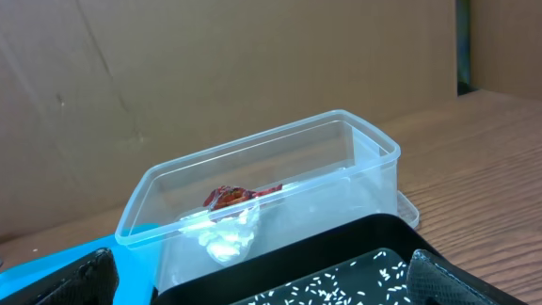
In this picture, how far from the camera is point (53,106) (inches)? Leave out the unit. 21.2
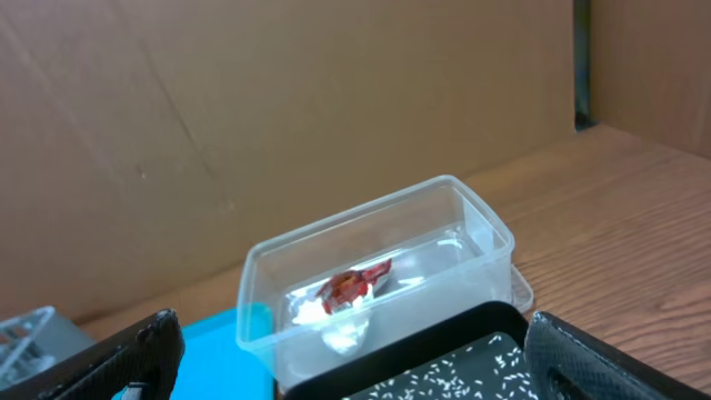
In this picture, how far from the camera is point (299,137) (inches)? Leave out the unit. 24.1
